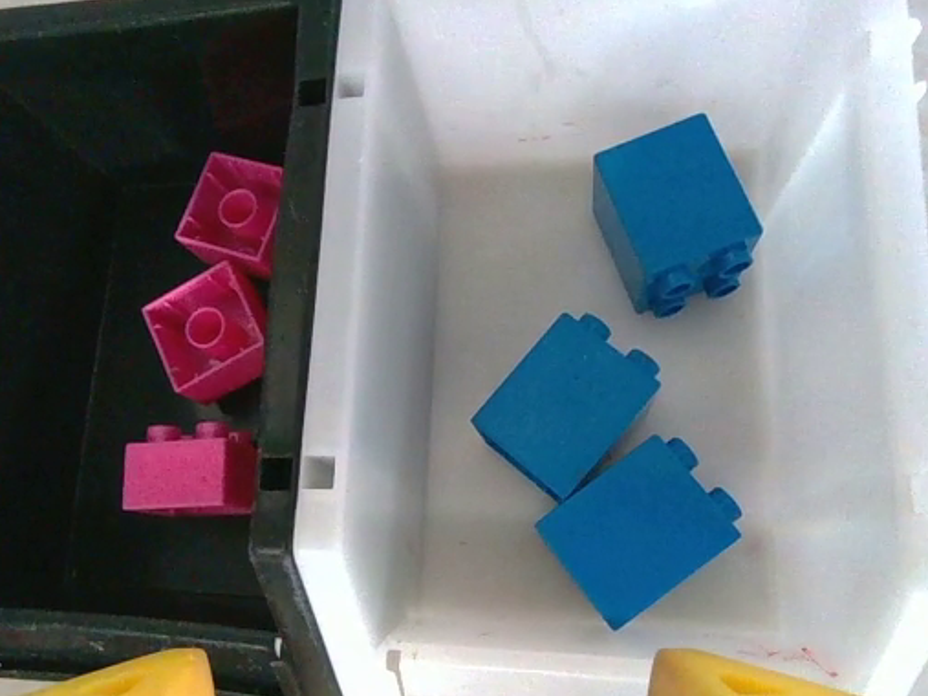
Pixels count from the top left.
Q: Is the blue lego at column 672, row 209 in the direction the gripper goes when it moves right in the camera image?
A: Yes.
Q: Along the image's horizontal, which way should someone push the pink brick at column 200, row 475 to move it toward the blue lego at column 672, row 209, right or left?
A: Right.
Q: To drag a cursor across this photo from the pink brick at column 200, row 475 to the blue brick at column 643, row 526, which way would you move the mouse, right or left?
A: Right.
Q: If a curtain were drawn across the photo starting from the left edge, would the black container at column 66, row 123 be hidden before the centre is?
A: Yes.
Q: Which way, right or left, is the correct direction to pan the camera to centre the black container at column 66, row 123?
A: Left.
